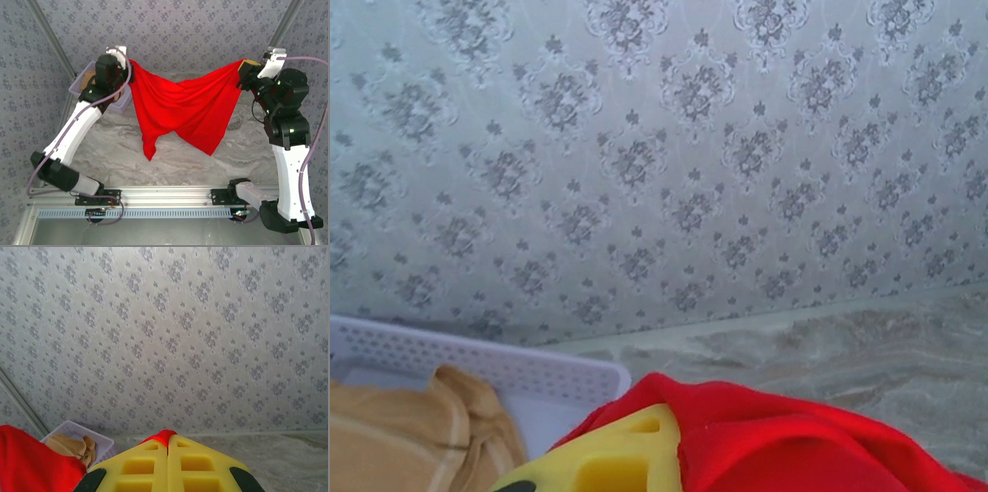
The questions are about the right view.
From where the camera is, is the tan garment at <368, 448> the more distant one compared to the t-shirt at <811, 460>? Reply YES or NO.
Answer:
YES
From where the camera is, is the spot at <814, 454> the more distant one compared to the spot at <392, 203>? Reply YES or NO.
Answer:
NO
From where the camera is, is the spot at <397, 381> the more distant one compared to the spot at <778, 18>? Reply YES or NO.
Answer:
YES
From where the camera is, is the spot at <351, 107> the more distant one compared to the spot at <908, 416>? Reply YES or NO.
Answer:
NO
